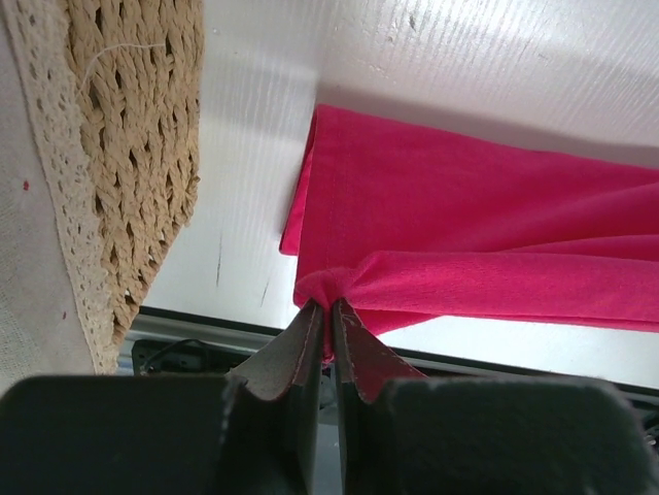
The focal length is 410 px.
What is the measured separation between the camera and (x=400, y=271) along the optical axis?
0.512 ft

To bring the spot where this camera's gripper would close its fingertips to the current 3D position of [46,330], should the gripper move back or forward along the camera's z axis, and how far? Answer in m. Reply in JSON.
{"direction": "back", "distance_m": 0.036}

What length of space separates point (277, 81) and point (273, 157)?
0.159 ft

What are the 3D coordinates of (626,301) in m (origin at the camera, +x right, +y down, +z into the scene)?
(0.131, 0.021, 0.178)

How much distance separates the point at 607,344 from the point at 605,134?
240 millimetres

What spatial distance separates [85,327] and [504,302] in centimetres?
16.0

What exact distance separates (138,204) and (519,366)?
0.395m

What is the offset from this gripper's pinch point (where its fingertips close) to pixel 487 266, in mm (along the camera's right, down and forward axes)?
(66, -12, 17)

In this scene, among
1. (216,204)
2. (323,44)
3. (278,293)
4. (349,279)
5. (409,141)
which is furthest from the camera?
(278,293)

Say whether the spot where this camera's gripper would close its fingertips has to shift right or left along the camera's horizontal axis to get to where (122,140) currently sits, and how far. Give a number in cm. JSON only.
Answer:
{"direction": "left", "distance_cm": 7.6}

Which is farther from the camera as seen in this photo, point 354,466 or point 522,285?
point 522,285

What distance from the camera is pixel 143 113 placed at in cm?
16.2

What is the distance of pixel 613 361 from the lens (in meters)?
0.412

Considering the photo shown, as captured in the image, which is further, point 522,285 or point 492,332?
point 492,332

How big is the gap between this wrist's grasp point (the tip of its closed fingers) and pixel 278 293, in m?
0.206

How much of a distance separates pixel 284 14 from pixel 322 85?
0.133ft

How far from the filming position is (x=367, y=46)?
21.8 cm

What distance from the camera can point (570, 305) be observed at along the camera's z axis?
0.174m

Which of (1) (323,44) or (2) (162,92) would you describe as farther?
(1) (323,44)

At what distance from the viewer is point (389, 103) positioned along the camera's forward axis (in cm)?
23.8

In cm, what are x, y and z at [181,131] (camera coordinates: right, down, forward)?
(-8.0, -6.5, 21.4)

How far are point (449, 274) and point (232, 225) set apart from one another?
18.8 cm

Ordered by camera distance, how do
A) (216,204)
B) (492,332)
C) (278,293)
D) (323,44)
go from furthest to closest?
(492,332)
(278,293)
(216,204)
(323,44)

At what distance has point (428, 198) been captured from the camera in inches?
9.04

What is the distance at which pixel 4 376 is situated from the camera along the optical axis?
4.03 inches

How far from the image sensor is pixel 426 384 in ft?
0.106

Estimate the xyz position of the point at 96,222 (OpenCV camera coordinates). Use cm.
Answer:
(-7.7, -1.0, 13.0)
